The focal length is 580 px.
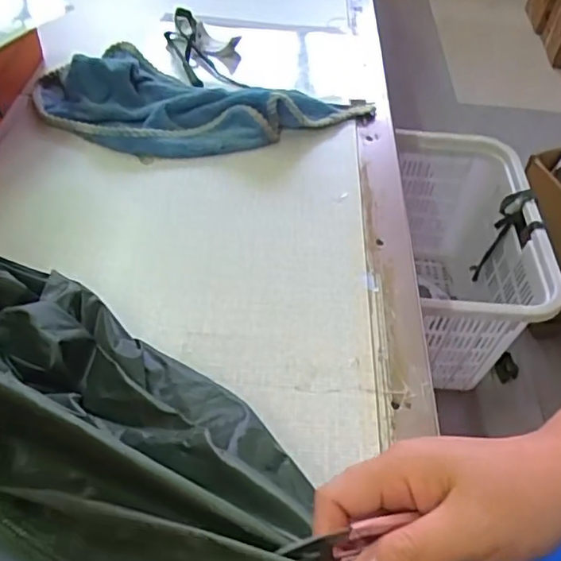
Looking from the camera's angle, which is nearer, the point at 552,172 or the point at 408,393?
the point at 408,393

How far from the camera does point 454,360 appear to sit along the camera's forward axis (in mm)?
1406

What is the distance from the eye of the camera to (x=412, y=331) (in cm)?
52.9

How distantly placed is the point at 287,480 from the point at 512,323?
37.24 inches

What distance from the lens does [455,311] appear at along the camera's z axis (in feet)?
3.82

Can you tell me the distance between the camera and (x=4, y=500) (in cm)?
33.7

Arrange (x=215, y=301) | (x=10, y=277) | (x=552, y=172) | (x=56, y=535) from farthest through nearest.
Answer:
(x=552, y=172) > (x=215, y=301) > (x=10, y=277) > (x=56, y=535)

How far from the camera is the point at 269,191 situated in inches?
24.96

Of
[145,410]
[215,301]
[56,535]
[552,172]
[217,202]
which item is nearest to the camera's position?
[56,535]

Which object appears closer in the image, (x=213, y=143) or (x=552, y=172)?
(x=213, y=143)

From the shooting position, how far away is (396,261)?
0.58 metres

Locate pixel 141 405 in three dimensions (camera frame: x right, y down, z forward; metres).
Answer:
(-0.097, 0.087, 0.402)

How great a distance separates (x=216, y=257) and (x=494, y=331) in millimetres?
884

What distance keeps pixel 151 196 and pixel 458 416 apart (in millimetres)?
1203

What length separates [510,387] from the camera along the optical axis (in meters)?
1.58

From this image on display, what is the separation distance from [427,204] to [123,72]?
4.055 feet

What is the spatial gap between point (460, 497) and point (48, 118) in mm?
620

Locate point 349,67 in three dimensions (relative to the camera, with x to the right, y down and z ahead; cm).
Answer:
(12.3, -38.1, 103.4)

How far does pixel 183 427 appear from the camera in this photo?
1.271ft

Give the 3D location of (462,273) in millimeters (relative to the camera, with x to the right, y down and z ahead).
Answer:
(560, -21, 1777)

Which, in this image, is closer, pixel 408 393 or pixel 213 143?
pixel 408 393

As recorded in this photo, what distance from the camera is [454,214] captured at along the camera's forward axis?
69.70 inches

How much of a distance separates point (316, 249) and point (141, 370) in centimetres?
22.9
